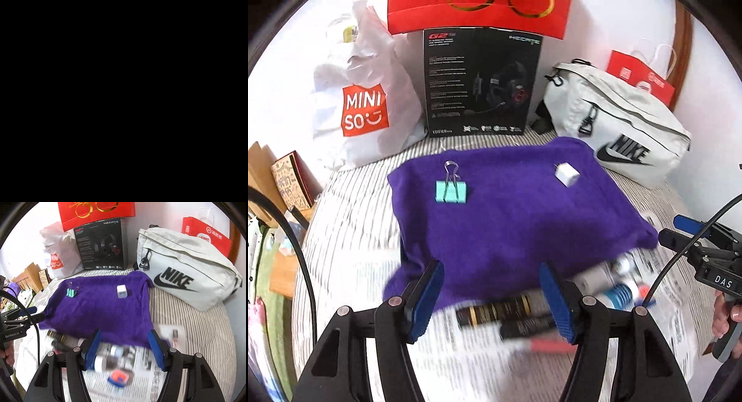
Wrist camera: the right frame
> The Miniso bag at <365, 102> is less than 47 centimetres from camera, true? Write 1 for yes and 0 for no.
1
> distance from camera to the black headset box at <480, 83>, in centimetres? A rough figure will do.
29 centimetres
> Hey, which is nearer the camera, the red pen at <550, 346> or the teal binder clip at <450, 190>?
The red pen
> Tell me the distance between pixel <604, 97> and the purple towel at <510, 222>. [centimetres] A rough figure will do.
31 centimetres
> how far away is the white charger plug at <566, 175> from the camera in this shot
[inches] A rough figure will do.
11 inches
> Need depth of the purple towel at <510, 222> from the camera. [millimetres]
246 millimetres
